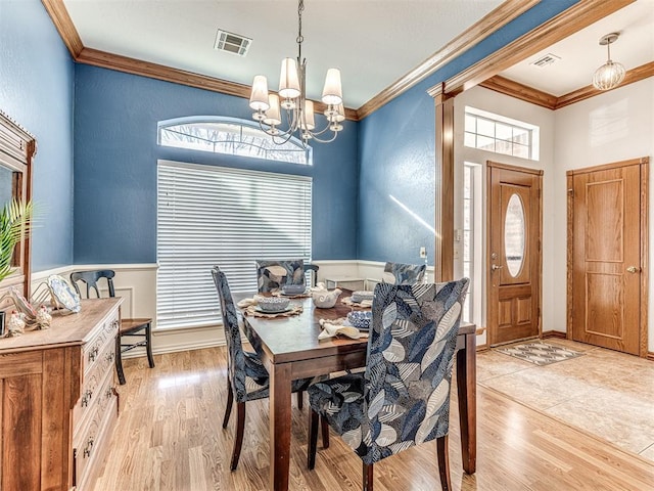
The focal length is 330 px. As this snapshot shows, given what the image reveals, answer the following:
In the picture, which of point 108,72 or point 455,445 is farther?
point 108,72

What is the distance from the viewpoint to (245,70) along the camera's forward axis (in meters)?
3.51

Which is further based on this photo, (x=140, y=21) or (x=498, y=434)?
(x=140, y=21)

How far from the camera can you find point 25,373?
1.31 metres

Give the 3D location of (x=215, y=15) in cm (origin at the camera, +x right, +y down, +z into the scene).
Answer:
(-91, -186, 268)

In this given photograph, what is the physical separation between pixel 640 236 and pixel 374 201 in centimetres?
291

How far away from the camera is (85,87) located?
3.23 m

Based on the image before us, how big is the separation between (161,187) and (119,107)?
2.85 ft

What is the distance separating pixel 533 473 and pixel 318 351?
55.5 inches

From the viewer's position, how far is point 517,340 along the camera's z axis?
4.07 meters

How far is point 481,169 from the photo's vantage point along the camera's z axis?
3773 mm

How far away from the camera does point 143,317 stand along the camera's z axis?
345 centimetres

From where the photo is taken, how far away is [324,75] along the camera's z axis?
3570 millimetres

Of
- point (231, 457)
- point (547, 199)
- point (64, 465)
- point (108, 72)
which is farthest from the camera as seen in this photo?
point (547, 199)

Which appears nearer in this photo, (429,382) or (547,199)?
(429,382)

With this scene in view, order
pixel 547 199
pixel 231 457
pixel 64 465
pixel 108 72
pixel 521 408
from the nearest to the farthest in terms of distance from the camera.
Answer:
1. pixel 64 465
2. pixel 231 457
3. pixel 521 408
4. pixel 108 72
5. pixel 547 199

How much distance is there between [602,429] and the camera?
7.12 feet

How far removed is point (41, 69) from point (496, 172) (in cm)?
433

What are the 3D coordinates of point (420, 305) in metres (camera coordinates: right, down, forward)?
(0.35, 0.22, 1.24)

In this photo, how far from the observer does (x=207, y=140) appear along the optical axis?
3.85 meters

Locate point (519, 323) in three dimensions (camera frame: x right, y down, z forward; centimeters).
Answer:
(238, 97, 409)

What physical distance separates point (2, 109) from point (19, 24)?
0.67 m

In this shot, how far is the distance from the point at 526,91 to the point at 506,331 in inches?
114
